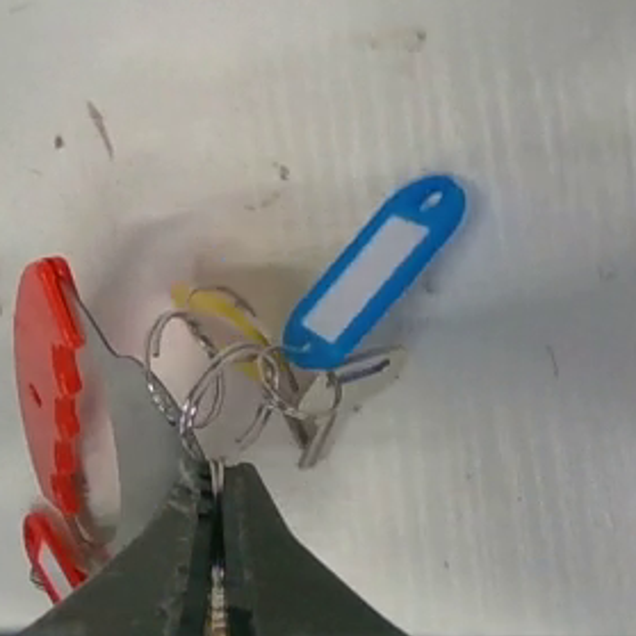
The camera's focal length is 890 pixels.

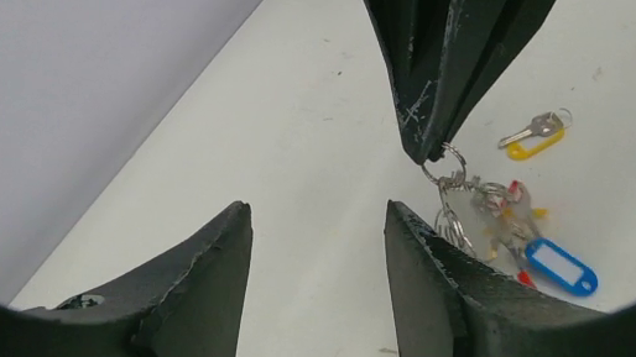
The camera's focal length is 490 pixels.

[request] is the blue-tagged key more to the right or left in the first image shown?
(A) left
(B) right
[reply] B
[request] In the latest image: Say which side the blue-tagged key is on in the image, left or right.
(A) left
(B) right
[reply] B
